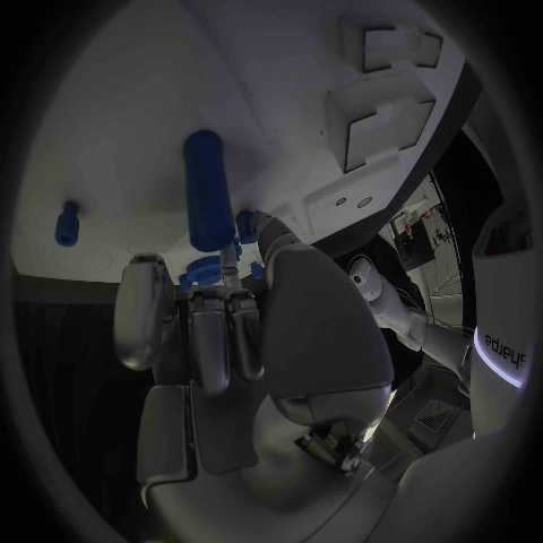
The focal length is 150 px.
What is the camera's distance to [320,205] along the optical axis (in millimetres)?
152

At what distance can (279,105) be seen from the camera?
0.199 feet

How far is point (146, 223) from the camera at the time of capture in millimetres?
78

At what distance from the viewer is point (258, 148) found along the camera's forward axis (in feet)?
0.22

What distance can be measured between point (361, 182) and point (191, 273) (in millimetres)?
218

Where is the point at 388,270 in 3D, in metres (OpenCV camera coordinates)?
(1.075, 0.004, 1.097)

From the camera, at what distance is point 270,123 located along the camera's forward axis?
0.227 feet

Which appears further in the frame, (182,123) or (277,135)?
(277,135)

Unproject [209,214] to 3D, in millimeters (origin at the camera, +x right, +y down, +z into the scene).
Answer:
(-18, -14, 45)

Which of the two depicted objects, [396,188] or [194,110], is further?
[396,188]

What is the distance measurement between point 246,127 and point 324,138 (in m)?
0.06

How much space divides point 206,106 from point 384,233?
159.9 centimetres

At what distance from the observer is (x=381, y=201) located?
0.662 feet

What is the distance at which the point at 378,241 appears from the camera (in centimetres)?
114.0

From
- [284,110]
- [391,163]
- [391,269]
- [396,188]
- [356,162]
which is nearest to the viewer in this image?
[284,110]

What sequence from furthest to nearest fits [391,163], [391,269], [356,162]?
[391,269]
[391,163]
[356,162]

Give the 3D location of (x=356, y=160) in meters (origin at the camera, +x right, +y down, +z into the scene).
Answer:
(0.061, -0.060, 0.082)

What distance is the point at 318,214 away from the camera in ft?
0.56

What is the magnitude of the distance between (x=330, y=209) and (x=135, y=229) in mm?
192

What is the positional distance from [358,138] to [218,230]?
0.09 m

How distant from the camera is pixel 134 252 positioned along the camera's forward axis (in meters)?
0.10

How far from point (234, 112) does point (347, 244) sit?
501mm

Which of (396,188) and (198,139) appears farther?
(396,188)
